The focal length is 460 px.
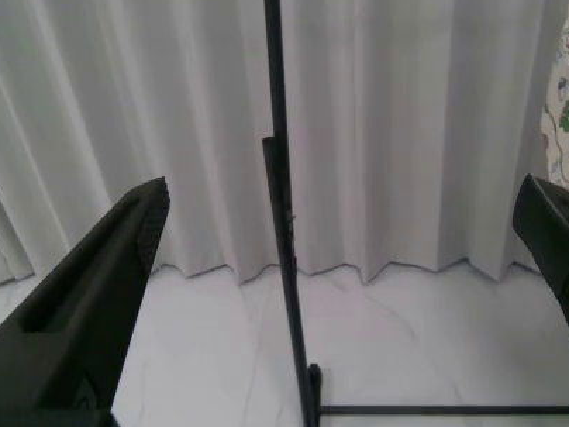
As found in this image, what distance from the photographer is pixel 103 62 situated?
1.265m

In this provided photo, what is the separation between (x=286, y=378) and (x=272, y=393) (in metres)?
0.057

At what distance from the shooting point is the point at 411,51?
119.6 cm

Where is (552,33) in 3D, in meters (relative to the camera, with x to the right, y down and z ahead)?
(0.650, -0.437, 1.062)

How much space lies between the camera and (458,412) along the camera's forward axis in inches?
42.04

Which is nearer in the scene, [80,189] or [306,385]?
[306,385]

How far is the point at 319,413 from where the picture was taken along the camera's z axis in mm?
1101

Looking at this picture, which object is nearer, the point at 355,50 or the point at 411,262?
the point at 355,50

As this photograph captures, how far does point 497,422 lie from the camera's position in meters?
1.044

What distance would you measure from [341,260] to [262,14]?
32.41 inches

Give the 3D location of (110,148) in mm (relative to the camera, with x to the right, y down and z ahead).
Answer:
(-517, -194, 1379)

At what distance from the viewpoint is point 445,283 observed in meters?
1.452

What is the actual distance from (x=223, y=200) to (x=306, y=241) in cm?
30.0

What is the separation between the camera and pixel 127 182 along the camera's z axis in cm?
142.8

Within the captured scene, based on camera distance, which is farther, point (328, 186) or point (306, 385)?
point (328, 186)

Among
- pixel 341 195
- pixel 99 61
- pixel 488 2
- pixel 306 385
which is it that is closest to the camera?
pixel 306 385

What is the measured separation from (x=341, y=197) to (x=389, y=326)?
16.42 inches

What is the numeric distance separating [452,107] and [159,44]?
81.0cm

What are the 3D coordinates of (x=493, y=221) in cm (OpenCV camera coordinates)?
(63.9, 2.6, 136.8)

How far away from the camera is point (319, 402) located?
1122mm

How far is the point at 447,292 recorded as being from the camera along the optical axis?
4.661ft

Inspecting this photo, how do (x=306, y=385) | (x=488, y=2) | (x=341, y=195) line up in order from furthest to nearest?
(x=341, y=195) > (x=488, y=2) > (x=306, y=385)

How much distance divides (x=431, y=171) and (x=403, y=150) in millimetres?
104
